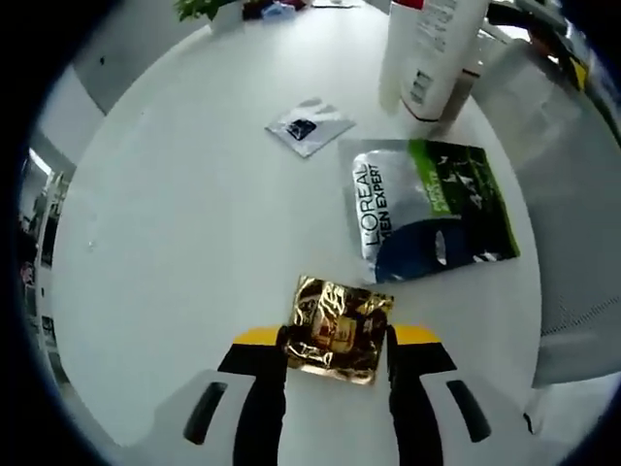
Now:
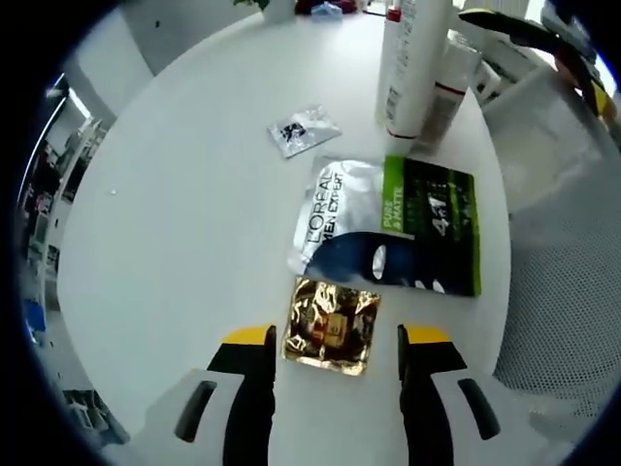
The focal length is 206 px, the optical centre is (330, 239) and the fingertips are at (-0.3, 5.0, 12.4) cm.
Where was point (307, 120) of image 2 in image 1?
[312, 114]
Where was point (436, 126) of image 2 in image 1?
[452, 107]
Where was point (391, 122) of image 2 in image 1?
[418, 107]
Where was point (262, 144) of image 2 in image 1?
[269, 146]
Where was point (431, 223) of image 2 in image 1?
[470, 200]
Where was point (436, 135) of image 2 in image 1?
[452, 115]
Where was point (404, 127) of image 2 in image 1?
[431, 110]
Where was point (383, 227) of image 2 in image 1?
[435, 212]
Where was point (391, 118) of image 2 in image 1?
[419, 103]
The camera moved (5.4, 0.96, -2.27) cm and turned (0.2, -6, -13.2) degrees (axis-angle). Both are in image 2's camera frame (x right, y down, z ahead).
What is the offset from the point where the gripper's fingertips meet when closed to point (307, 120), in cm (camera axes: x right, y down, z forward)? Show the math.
Match in image 1: (312, 114)
Lens distortion: too large to triangulate
Estimated depth ≈ 19.9 cm
Right of the camera ≈ -2.5 cm
Down from the camera ≈ -13.1 cm
Offset = (right, down, depth) - fingertips = (-2.5, -13.1, 19.9) - (-0.3, 5.0, 12.4) = (-2.2, -18.1, 7.5) cm
Is that point where the fingertips would close? no
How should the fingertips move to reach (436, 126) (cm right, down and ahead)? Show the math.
Match in image 1: (452, 107)
Lens distortion: too large to triangulate
Estimated depth ≈ 13.8 cm
Right of the camera ≈ 8.9 cm
Down from the camera ≈ -9.5 cm
Offset = (right, down, depth) - fingertips = (8.9, -9.5, 13.8) - (-0.3, 5.0, 12.4) = (9.2, -14.5, 1.4) cm
Is that point where the fingertips would close? no
